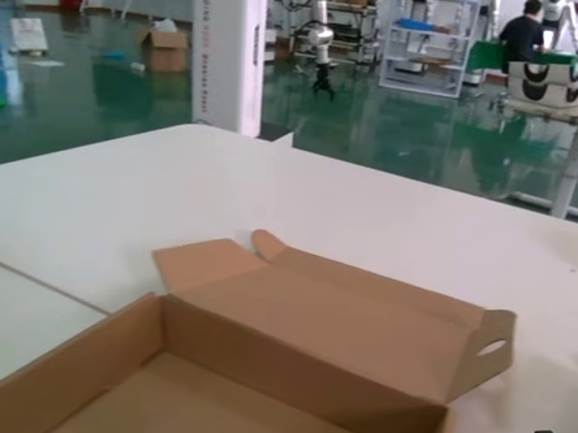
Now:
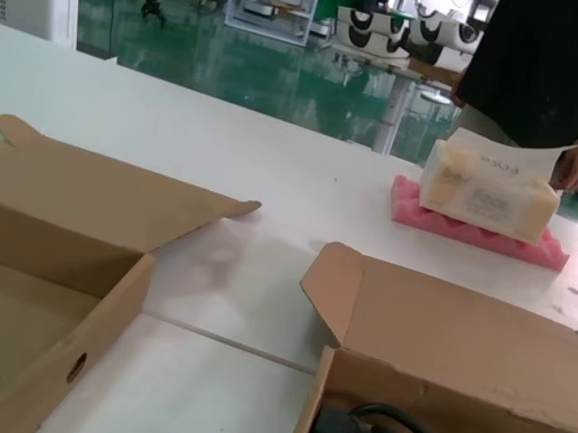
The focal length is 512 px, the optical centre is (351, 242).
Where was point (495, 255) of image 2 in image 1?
out of view
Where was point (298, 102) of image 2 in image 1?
[452, 152]
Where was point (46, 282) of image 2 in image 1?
[336, 427]
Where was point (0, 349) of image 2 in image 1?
out of view
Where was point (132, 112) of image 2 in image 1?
[352, 208]
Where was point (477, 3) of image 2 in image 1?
out of view
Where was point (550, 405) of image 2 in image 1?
out of view
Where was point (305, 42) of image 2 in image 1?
[458, 93]
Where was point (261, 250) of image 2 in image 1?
[528, 373]
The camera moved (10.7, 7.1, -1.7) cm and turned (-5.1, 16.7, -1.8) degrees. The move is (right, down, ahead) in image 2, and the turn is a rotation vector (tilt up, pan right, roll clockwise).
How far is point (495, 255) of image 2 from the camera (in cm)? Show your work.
Same point in image 1: out of view, so can't triangulate
Depth ≈ 65.0 cm
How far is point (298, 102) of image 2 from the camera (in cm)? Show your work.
Same point in image 1: (452, 152)
Lens distortion: small
Corrected for the turn = (452, 152) rotated by (5.1, -16.7, 1.8) degrees = (305, 107)
Shift in x = 305 - 298 = 7 px, too small to triangulate
Depth ≈ 449.0 cm
